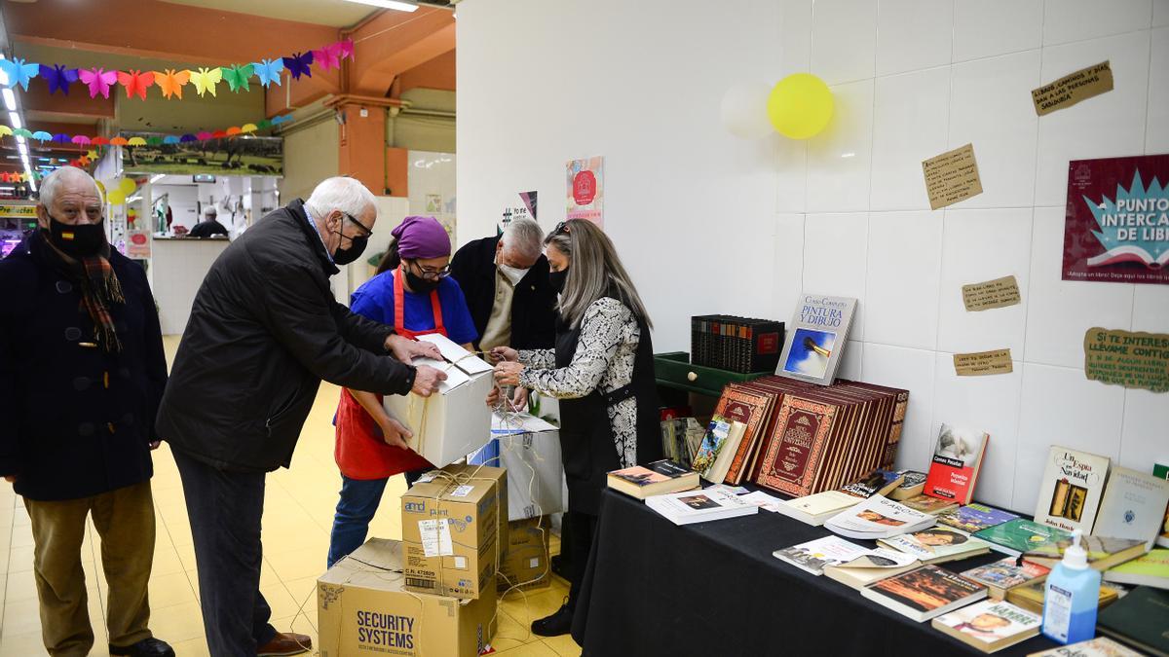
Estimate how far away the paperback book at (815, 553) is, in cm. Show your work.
Opposite edges: (773, 555), (871, 550)
Actual size ~ 25.3 cm
Apparent size = sqrt((871 - 773)**2 + (555 - 550)**2) = 98 px
Focal length ~ 760 px
Distance from the camera = focal length * actual size / apparent size = 760 * 25.3 / 98 = 196.2 cm
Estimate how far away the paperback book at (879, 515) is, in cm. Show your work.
Opposite edges: (824, 521), (936, 521)
Actual size ~ 31.2 cm
Apparent size = 936 - 824 = 112 px
Distance from the camera = focal length * actual size / apparent size = 760 * 31.2 / 112 = 211.7 cm
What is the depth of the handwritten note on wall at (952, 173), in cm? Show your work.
Opposite edges: (946, 151), (958, 203)
Actual size ~ 16.8 cm
Apparent size = sqrt((958 - 946)**2 + (203 - 151)**2) = 53 px
Distance from the camera = focal length * actual size / apparent size = 760 * 16.8 / 53 = 240.9 cm
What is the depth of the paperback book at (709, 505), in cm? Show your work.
Opposite edges: (645, 500), (759, 509)
Actual size ~ 34.5 cm
Apparent size = sqrt((759 - 645)**2 + (509 - 500)**2) = 114 px
Distance from the camera = focal length * actual size / apparent size = 760 * 34.5 / 114 = 230.0 cm
